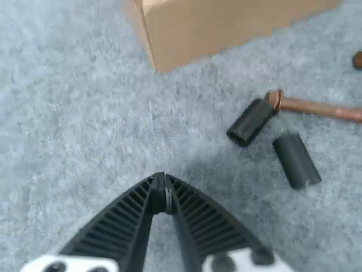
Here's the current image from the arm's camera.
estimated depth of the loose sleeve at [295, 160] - 16 cm.
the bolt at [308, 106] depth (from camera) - 18 cm.
